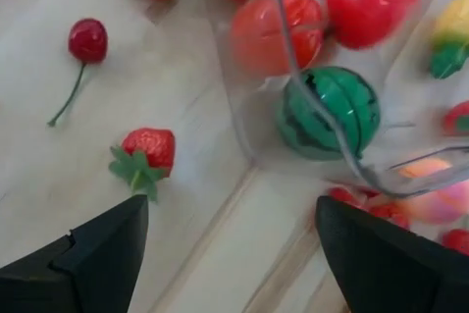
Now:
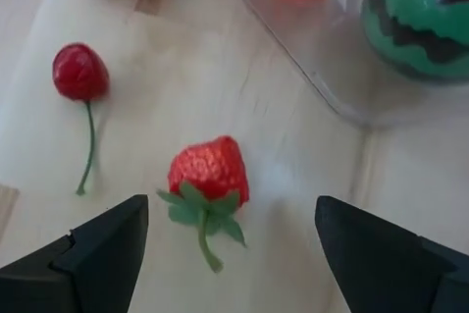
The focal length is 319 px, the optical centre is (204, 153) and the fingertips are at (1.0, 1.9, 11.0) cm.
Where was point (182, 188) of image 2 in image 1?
[135, 152]
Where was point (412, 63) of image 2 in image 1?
[289, 137]
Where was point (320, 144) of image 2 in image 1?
[222, 161]
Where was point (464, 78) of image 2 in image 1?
[310, 157]
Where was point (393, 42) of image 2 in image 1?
[285, 121]
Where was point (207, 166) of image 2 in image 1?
[155, 145]
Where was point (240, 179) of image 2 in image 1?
[170, 162]
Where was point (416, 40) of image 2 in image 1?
[294, 125]
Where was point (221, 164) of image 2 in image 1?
[163, 148]
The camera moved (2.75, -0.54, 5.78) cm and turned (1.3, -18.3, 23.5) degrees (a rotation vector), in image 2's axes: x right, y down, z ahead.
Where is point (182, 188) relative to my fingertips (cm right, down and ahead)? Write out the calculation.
In image 1: (135, 152)
Lens distortion: small
Corrected for the turn = (135, 152) rotated by (-1.3, 18.3, -23.5) degrees = (242, 166)
Parallax in x = 242 - 182 = 60 px
Pixels from centre = 242 - 204 = 38 px
Depth = (focal length × move right - pixels from centre × move ahead) / parallax = (319 × 2.75 - 38 × 5.78) / 60 = (877.25 - 219.64) / 60 = 657.61 / 60 = 11.0 cm
Right of the camera = (x - centre x) × depth / focal length = (182 - 204) × 11.0 / 319 = -0.8 cm
Down from the camera = (y - centre y) × depth / focal length = (188 - 153) × 11.0 / 319 = 1.2 cm
From the fingertips = (right, down, depth) - fingertips = (-0.8, 1.2, 11.0) - (1.0, 1.9, 11.0) = (-1.8, -0.7, 0.0) cm
Between the fingers? yes
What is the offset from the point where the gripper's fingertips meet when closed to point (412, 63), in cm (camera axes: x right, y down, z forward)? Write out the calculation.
In image 1: (289, 137)
Lens distortion: small, but there's too little parallax to triangulate reliably
Depth ≈ 11.3 cm
Right of the camera = (x - centre x) × depth / focal length = (412 - 204) × 11.3 / 319 = 7.4 cm
Down from the camera = (y - centre y) × depth / focal length = (63 - 153) × 11.3 / 319 = -3.2 cm
From the fingertips = (right, down, depth) - fingertips = (7.4, -3.2, 11.3) - (1.0, 1.9, 11.0) = (6.4, -5.1, 0.3) cm
Between the fingers? no
